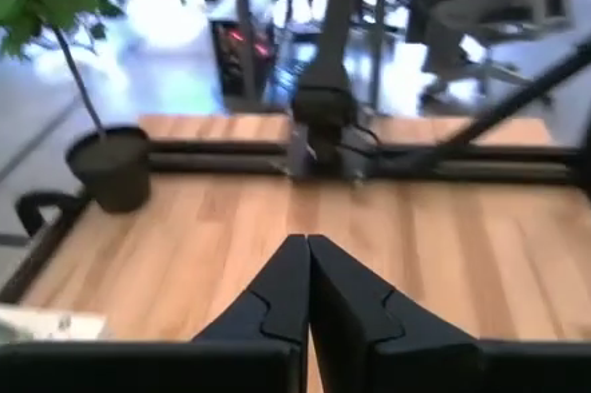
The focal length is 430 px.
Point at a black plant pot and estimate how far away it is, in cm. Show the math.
Position in the image: (107, 162)
Endpoints: (107, 130), (107, 211)
Size in the image = 211 - 130 = 81 px
Physical size ≈ 12.9 cm
Distance from the camera = focal length × physical size / size in the image = 430 × 12.9 / 81 = 68.5 cm
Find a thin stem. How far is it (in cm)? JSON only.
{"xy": [59, 35], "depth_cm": 46.6}
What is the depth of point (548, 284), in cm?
51.1
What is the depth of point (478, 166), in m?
0.675
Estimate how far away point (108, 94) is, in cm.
305.9
